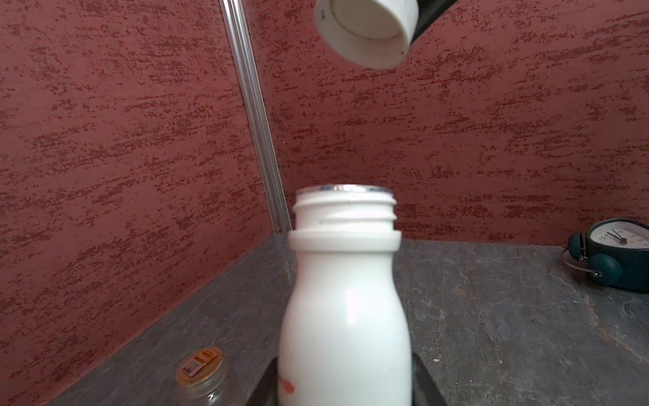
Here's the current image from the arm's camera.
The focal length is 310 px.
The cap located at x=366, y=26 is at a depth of 95 mm.
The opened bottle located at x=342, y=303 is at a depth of 71 mm.
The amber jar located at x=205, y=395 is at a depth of 266 mm.
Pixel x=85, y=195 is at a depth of 470 mm.
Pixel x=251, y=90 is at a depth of 727 mm.
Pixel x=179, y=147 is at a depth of 597 mm.
